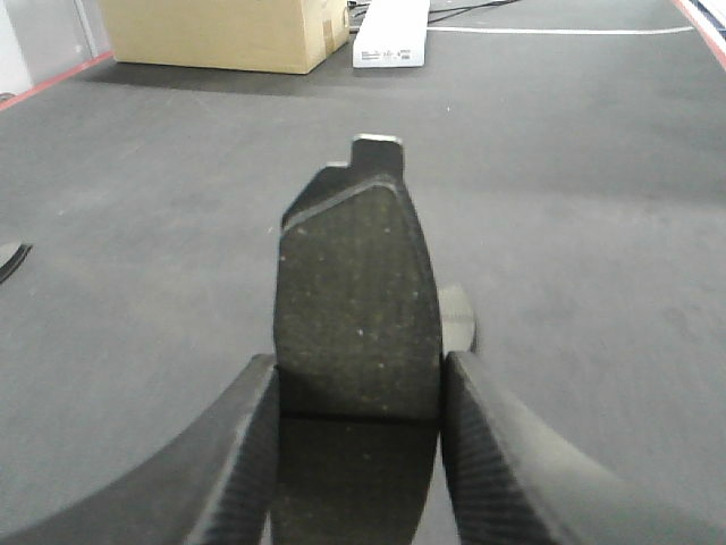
What distance is there between the surface at (61, 64) and the surface at (326, 48), in inches?
23.4

The surface at (16, 365) and the surface at (326, 38): which one is nearer to the camera?
surface at (16, 365)

Who's farther from the camera here, the surface at (622, 437) or the surface at (187, 92)?
surface at (187, 92)

